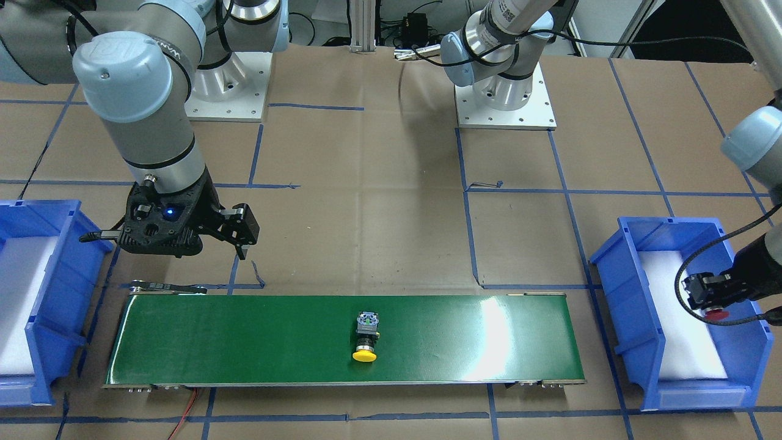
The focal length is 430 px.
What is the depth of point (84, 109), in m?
1.044
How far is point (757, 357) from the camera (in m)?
0.723
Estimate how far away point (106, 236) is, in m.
0.458
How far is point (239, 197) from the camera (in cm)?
94.5
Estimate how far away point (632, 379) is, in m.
0.778
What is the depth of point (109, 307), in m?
0.806
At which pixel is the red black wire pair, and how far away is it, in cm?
(195, 392), 73.6 cm
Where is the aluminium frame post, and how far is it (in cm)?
(362, 12), 108.9 cm
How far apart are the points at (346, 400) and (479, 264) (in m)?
0.377
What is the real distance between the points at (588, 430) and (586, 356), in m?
0.128
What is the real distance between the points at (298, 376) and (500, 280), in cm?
43.4
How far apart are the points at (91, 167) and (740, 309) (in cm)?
134.4
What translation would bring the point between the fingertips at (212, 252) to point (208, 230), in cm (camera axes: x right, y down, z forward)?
2.7, -3.5, -7.5
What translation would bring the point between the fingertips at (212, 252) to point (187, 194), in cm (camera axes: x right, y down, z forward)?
3.2, -7.6, -14.1
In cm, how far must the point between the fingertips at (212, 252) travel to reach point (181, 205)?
16.8
